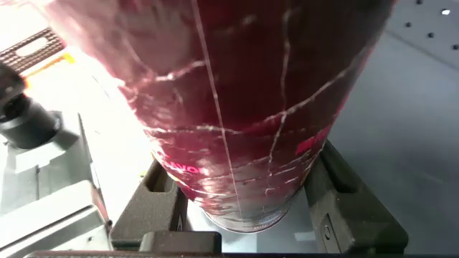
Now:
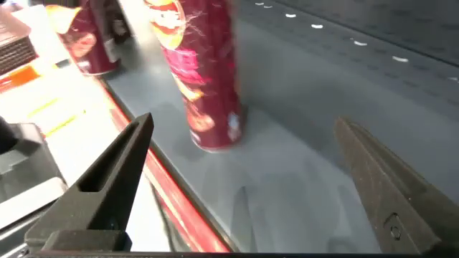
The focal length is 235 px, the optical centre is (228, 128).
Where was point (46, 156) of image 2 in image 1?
[83, 152]
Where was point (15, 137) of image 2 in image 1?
[54, 128]
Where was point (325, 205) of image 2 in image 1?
out of view
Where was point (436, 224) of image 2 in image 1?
on the gripper
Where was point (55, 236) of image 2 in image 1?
on the gripper
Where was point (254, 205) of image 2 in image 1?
out of view
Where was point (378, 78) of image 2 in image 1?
out of view
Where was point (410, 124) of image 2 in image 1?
out of view
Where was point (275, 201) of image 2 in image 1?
out of view
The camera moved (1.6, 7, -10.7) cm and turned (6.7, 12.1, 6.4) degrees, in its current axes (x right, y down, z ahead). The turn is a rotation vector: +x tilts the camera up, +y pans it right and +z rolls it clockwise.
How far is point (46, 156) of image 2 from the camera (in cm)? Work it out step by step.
Match in image 1: (83, 152)
Lens distortion: small
With the camera's turn undone = (83, 152) rotated by (-6.7, -12.1, -6.4) degrees = (4, 210)
Parallax in y = 210 - 156 = 54 px
Pixels from centre = 210 - 128 = 82 px
Depth = (focal length * move down - pixels from centre * move ahead) / parallax = (235 * 7 - 82 * (-10.7)) / 54 = (1645 - (-877.4)) / 54 = 2522.4 / 54 = 46.7 cm
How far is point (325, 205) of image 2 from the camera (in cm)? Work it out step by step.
Match in image 1: out of view, so can't triangulate
Depth by eye ≈ 23.6 cm
